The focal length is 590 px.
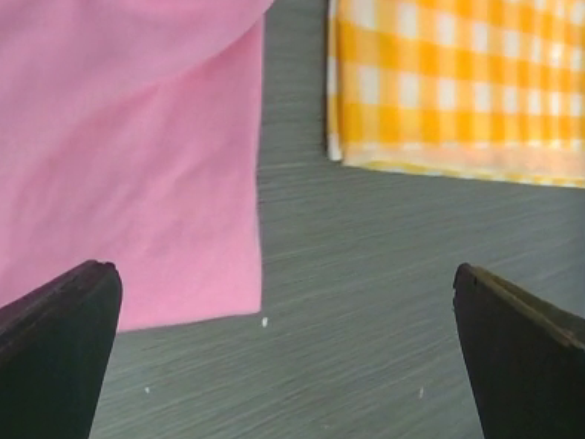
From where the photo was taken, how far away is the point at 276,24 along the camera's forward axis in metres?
0.337

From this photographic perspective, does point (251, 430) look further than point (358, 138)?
No

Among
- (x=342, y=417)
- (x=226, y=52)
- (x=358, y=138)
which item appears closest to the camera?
(x=226, y=52)

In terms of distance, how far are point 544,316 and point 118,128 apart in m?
0.206

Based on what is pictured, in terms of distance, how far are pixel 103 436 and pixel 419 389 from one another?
0.880 feet

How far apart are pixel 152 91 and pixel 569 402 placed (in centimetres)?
22.4

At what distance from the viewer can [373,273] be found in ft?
1.363

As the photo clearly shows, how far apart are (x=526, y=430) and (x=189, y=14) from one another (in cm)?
22.8

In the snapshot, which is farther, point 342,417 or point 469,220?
point 469,220

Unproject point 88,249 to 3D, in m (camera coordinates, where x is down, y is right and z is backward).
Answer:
(0.013, -0.089, -0.254)

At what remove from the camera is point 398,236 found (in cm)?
43.4

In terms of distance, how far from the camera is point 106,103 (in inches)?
9.89

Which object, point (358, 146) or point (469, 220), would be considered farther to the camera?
point (469, 220)

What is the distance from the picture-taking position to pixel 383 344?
0.429 meters

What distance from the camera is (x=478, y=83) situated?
489mm

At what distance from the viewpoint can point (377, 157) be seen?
0.398 metres

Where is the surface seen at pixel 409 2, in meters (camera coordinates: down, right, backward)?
(-0.158, 0.084, -0.416)

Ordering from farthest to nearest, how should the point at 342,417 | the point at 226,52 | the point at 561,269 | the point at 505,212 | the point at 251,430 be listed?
1. the point at 561,269
2. the point at 505,212
3. the point at 342,417
4. the point at 251,430
5. the point at 226,52

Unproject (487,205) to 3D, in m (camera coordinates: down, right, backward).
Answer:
(-0.013, 0.177, -0.525)

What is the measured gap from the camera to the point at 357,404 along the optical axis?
16.26 inches

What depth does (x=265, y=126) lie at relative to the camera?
1.104 feet

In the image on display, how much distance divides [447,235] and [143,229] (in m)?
0.289

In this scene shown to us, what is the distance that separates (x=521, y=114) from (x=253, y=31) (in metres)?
0.340
